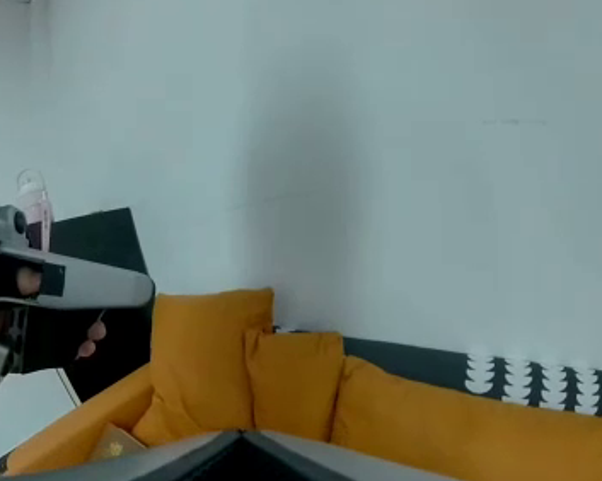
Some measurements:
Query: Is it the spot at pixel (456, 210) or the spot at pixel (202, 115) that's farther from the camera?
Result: The spot at pixel (202, 115) is more distant.
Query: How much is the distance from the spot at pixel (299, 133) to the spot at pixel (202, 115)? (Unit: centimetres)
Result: Just about 25 cm.
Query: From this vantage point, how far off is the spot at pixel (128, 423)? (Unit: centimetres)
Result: It's about 46 cm away.
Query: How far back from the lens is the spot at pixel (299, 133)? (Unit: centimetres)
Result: Roughly 48 cm.
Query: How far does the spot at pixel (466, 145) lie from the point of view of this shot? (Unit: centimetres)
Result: It's 36 cm away.
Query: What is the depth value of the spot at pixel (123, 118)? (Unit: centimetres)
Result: Maybe 70 cm.
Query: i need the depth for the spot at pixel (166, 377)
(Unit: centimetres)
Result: It's 49 cm away.
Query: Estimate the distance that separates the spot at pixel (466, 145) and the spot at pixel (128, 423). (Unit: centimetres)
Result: ~91 cm
